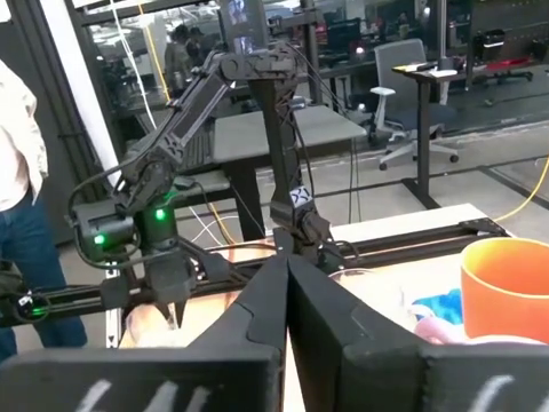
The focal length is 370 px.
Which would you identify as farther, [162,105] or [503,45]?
[162,105]

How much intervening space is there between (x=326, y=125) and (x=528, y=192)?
6.948 feet

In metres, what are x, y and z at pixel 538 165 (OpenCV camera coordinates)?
(2.067, -0.319, 3.005)

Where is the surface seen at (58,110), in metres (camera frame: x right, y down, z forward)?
(-0.347, -0.154, 0.574)

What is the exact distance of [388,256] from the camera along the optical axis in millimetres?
744

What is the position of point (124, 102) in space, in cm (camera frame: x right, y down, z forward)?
(-144.2, -99.1, 346.4)

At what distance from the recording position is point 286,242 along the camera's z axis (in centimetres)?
72.5

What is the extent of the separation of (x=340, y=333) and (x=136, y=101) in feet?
12.480

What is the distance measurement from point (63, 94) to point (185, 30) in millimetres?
3142

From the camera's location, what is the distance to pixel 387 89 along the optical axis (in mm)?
3144

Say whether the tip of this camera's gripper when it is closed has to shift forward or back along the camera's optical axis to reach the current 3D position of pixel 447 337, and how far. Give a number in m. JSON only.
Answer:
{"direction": "forward", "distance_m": 0.139}

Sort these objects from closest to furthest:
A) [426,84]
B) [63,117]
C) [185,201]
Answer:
[63,117] → [185,201] → [426,84]

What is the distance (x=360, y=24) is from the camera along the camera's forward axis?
138.63 inches

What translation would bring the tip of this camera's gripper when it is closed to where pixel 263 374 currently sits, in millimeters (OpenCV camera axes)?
(-6, -3, -75)

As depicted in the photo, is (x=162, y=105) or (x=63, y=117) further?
(x=162, y=105)

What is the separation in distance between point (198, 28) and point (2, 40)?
155.2 cm

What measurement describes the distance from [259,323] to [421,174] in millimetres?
2891

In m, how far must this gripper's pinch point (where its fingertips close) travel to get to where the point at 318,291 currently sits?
0.030

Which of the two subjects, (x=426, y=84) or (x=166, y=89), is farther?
(x=166, y=89)

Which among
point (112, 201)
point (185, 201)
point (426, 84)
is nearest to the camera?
point (112, 201)

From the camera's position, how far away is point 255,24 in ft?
3.503

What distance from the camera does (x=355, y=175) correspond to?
3.398m

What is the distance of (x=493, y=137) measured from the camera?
3703mm

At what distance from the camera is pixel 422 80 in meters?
2.339

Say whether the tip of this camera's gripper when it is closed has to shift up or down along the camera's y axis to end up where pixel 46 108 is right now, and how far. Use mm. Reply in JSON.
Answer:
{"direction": "up", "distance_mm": 183}

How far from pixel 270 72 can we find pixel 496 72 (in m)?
2.010

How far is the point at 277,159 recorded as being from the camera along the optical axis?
25.43 inches
